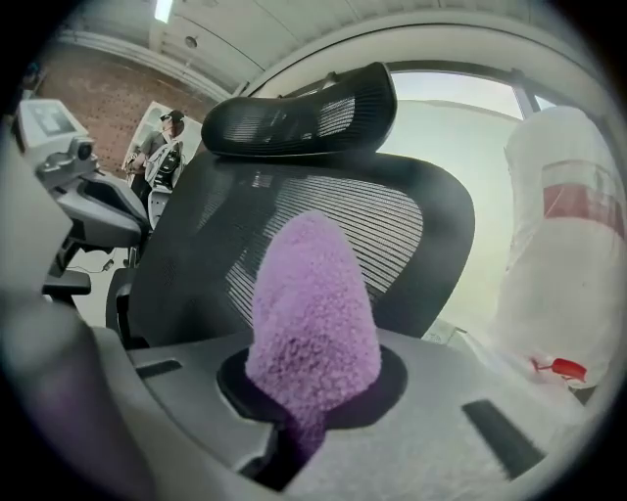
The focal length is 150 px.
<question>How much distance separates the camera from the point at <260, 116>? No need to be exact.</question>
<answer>23 cm.</answer>
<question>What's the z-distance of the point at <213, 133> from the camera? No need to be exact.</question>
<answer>23 cm.</answer>
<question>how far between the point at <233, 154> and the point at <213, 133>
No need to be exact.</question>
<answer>9 cm.</answer>
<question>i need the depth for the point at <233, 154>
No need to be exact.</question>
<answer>23 cm.</answer>
